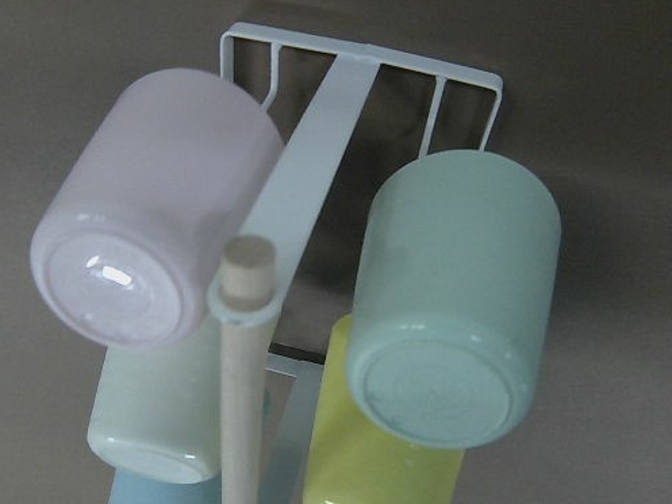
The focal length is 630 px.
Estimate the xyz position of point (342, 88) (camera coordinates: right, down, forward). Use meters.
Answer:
(0.003, -0.067, 0.258)

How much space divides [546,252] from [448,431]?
0.068 m

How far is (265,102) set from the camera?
0.303 m

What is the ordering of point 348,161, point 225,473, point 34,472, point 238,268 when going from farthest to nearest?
point 34,472, point 348,161, point 225,473, point 238,268

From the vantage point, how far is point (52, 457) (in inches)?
24.05

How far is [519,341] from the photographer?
0.178 metres

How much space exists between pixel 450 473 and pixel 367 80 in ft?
0.544

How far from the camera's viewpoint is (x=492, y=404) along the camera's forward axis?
0.183 m

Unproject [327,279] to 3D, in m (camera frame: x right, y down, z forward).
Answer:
(-0.005, 0.017, 0.386)

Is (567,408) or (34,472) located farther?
(34,472)

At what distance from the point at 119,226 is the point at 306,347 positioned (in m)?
0.265

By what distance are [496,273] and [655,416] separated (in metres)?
0.277

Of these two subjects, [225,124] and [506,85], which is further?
[506,85]

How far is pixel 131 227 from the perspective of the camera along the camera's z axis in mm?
179

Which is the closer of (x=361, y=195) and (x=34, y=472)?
(x=361, y=195)

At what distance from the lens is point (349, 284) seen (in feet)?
1.264

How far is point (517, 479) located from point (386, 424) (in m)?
0.312

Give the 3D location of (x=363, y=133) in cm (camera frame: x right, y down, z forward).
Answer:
(1.4, -6.0, 32.0)

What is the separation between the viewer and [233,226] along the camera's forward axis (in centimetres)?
20.4

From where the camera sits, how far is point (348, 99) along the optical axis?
252 millimetres

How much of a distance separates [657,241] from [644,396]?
118 mm

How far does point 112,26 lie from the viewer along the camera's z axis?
31.4cm

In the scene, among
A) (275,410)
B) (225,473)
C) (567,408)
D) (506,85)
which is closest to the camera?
(225,473)
